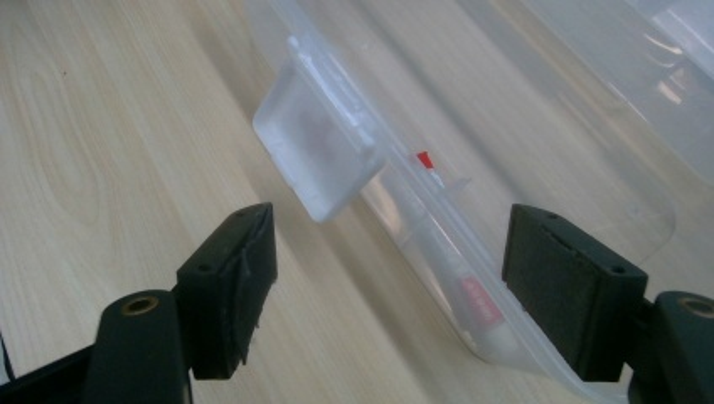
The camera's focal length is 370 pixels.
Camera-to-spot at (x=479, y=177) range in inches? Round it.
10 inches
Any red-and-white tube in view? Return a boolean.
True
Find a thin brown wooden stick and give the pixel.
No thin brown wooden stick visible
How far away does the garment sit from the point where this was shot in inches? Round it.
Not in the image
